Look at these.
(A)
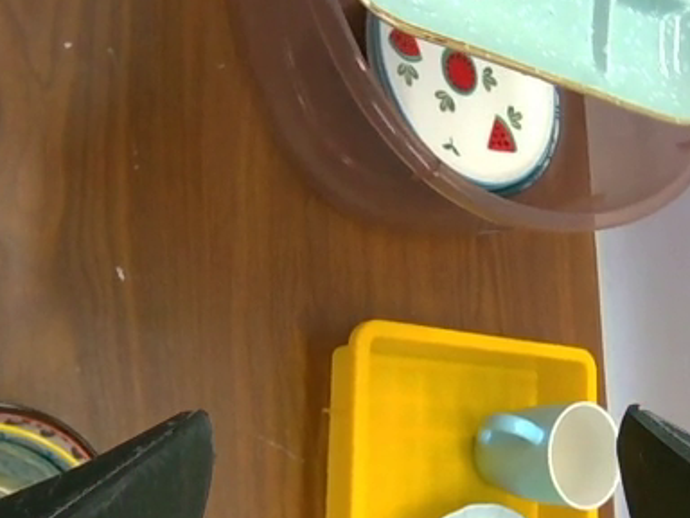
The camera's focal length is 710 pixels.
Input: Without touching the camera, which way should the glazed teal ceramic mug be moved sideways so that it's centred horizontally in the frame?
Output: left
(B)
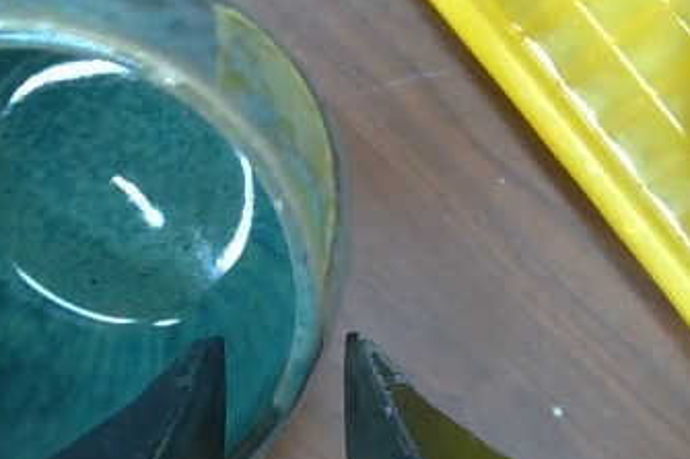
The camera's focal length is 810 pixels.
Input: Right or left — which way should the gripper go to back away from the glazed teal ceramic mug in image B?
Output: right
